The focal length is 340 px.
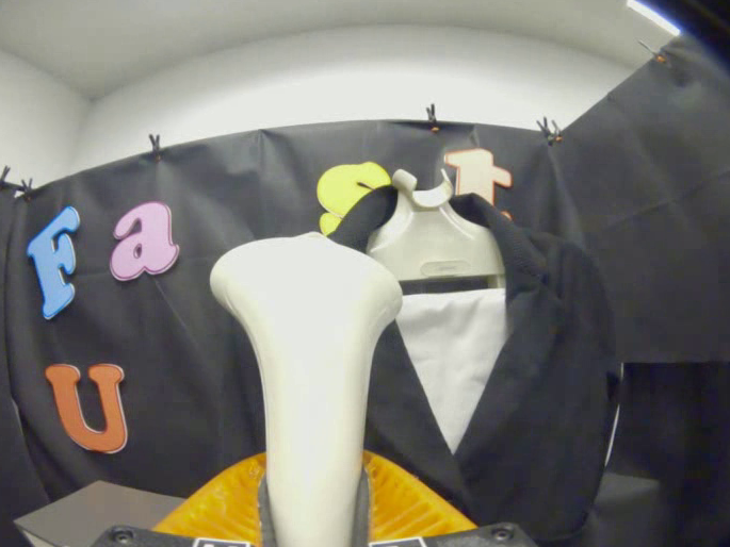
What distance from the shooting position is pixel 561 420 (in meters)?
0.258

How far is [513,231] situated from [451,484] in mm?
275

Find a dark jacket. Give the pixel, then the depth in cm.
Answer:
(544, 394), 26.6 cm

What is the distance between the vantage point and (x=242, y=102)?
1055 mm

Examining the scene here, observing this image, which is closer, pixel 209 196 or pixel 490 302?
pixel 490 302

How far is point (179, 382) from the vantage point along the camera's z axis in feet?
2.245

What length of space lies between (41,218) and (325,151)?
0.911m

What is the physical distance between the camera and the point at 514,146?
95.3cm

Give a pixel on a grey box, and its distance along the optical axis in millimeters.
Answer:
(96,521), 299 millimeters

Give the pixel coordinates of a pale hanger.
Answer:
(434, 239)

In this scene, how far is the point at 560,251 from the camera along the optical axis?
0.329 metres

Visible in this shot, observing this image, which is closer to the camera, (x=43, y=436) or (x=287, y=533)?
(x=287, y=533)

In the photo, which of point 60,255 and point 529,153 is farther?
point 529,153

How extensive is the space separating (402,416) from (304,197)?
68.8 centimetres

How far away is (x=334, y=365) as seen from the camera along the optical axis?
0.115 metres

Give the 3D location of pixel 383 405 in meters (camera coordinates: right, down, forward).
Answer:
(0.016, 0.115, 0.244)

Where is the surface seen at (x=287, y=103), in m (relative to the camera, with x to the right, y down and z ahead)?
(-0.240, -0.688, 1.032)

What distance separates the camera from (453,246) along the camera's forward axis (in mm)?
330

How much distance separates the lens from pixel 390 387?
250mm

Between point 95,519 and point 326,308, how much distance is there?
0.704 meters

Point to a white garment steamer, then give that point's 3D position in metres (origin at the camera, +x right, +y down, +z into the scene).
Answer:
(309, 351), at (-0.019, 0.031, 0.116)

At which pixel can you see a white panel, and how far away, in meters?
(456, 362), 0.284 meters
